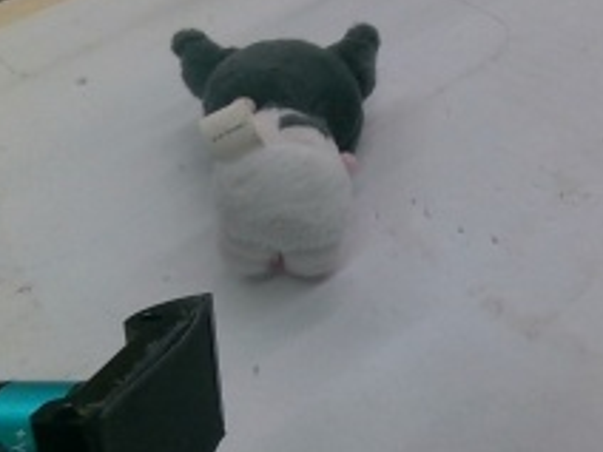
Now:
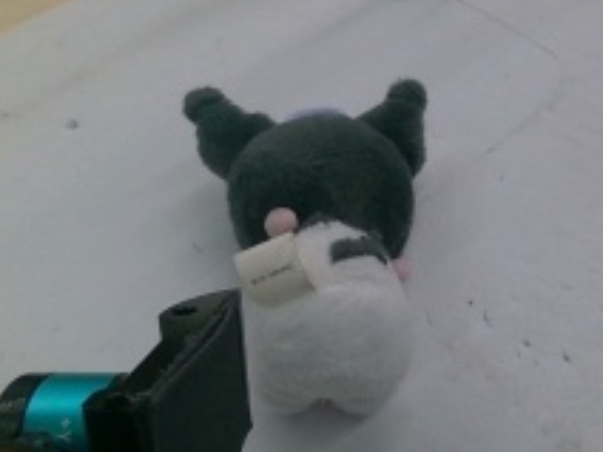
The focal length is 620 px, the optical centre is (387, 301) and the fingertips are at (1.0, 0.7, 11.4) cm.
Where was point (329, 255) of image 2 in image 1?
[278, 124]
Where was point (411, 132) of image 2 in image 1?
[363, 59]
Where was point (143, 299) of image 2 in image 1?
[132, 205]
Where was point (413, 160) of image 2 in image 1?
[364, 82]
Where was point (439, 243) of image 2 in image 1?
[389, 159]
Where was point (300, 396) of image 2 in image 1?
[252, 245]
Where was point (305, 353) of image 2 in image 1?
[254, 196]
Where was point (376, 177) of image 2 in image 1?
[326, 81]
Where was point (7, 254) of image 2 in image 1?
[19, 175]
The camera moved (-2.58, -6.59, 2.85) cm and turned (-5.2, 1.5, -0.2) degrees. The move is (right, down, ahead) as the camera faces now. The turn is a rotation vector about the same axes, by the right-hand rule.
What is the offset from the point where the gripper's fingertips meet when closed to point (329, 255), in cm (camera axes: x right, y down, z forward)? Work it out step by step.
In image 1: (278, 124)
Lens distortion: small
With the camera's turn undone = (278, 124) rotated by (5.2, -1.5, 0.2) degrees = (258, 60)
Parallax in y = 60 − 255 = -195 px
Pixels from centre = 60 − 301 = -241 px
Depth = (focal length × move down − pixels from centre × move ahead) ÷ parallax = (620 × (-6.59) − (-241) × 2.85) ÷ (-195) = (-4085.8 − (-686.85)) ÷ (-195) = -3398.95 ÷ (-195) = 17.4 cm
Right of the camera = (x − centre x) × depth ÷ focal length = (329 − 387) × 17.4 ÷ 620 = -1.6 cm
Down from the camera = (y − centre y) × depth ÷ focal length = (255 − 301) × 17.4 ÷ 620 = -1.3 cm
From the fingertips = (right, down, depth) − fingertips = (-1.6, -1.3, 17.4) − (1.0, 0.7, 11.4) = (-2.6, -2.0, 6.0) cm
Would closing now pinch that exact spot? no
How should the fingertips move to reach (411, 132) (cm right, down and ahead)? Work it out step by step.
In image 1: (363, 59)
Lens distortion: small
With the camera's turn undone = (363, 59) rotated by (5.2, -1.5, 0.2) degrees = (346, -9)
Parallax in y = -9 − 132 = -141 px
Pixels from centre = -9 − 301 = -310 px
Depth = (focal length × move down − pixels from centre × move ahead) ÷ parallax = (620 × (-6.59) − (-310) × 2.85) ÷ (-141) = (-4085.8 − (-883.5)) ÷ (-141) = -3202.3 ÷ (-141) = 22.7 cm
Right of the camera = (x − centre x) × depth ÷ focal length = (411 − 387) × 22.7 ÷ 620 = 0.9 cm
Down from the camera = (y − centre y) × depth ÷ focal length = (132 − 301) × 22.7 ÷ 620 = -6.2 cm
From the fingertips = (right, down, depth) − fingertips = (0.9, -6.2, 22.7) − (1.0, 0.7, 11.4) = (-0.1, -6.9, 11.3) cm
Would closing now pinch that exact spot? no
